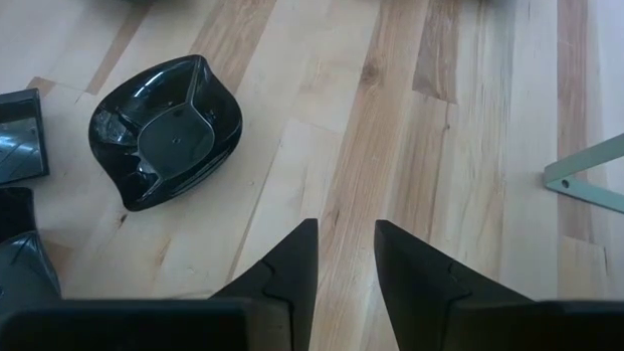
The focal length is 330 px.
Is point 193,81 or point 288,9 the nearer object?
point 193,81

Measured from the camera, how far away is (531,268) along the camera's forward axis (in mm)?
229

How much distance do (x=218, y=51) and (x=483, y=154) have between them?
22.5cm

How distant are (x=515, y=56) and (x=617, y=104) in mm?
101

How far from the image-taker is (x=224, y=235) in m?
0.210

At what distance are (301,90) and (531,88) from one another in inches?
8.11

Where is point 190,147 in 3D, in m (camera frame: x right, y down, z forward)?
(-0.083, -0.019, 0.222)

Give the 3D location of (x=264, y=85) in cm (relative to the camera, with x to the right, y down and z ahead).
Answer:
(-3.6, -6.9, 25.2)

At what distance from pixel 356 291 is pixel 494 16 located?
0.953 feet

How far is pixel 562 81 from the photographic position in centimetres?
29.4

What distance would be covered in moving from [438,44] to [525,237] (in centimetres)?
17.7

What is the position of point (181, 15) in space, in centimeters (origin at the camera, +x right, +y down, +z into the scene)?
(-10.6, -12.9, 26.4)

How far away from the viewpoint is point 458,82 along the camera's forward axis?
0.278 meters

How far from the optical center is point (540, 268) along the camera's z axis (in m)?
0.230

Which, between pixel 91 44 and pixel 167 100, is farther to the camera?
pixel 91 44

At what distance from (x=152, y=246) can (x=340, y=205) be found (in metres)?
0.124

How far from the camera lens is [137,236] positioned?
20.3 cm

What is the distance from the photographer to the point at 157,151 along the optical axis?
216 mm

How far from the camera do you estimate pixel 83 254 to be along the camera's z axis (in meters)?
0.196

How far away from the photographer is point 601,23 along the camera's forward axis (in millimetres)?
326
